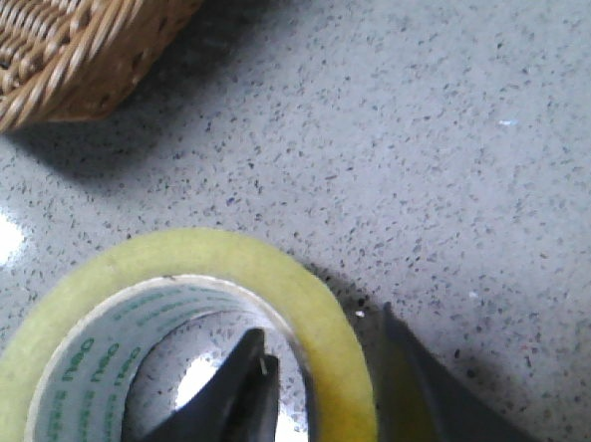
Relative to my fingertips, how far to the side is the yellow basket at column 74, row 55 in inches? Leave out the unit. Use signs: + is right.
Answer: -3.1
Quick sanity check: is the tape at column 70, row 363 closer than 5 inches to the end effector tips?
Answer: yep
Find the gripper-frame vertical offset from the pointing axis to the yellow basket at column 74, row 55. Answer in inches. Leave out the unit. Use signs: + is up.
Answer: 2.6
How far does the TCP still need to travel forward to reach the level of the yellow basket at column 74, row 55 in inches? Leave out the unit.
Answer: 2.5
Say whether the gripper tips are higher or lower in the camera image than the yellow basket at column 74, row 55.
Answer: lower
